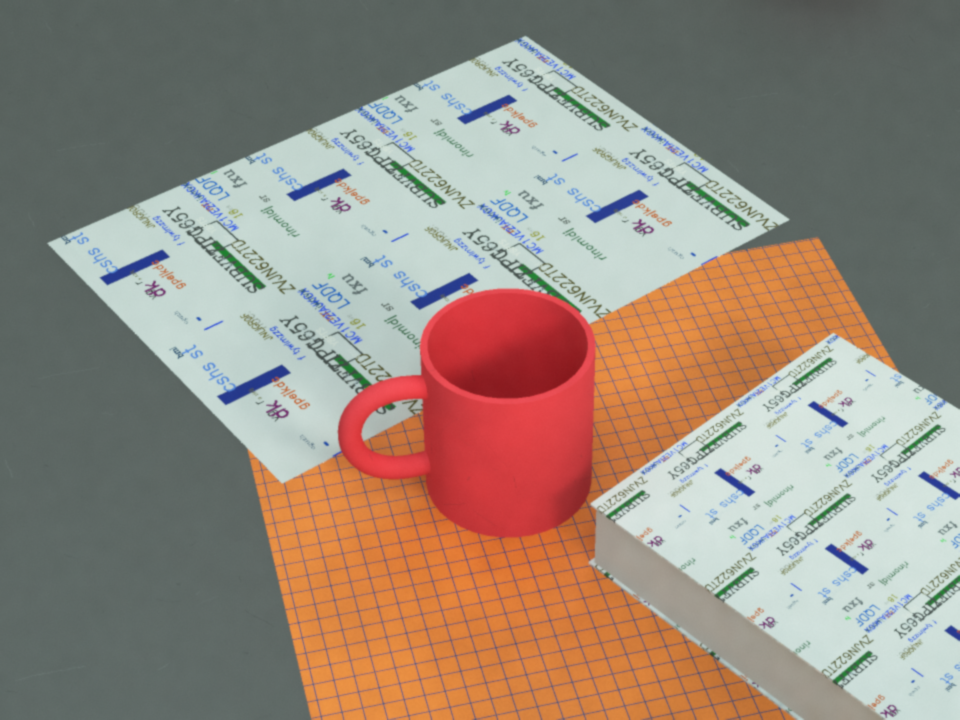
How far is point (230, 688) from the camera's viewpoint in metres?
0.804

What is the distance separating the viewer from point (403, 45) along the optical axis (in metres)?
1.141

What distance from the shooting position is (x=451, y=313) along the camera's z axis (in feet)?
2.812

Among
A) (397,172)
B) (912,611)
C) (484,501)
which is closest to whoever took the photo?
(912,611)

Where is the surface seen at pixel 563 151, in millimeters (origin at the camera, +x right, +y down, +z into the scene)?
(43, -107, 1064)

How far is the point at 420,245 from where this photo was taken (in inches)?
39.68

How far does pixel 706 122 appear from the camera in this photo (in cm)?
108.2

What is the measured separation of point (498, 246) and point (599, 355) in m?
0.092

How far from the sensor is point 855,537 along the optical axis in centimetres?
81.1

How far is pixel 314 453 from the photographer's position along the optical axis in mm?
901

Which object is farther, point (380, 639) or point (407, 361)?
point (407, 361)

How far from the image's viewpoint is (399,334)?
95.9 centimetres

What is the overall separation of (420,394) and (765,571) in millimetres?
155

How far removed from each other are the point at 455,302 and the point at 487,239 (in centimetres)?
15.7

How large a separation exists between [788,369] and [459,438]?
15.2 centimetres

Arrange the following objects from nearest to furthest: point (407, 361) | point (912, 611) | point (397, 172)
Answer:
point (912, 611), point (407, 361), point (397, 172)

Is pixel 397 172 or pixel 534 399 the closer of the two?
pixel 534 399

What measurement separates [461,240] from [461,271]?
24 mm

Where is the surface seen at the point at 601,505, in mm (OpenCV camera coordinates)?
(48, 58, 826)

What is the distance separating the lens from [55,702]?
0.801 metres

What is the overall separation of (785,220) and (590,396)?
222mm

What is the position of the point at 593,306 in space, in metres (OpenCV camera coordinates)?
(0.053, -0.025, 0.972)
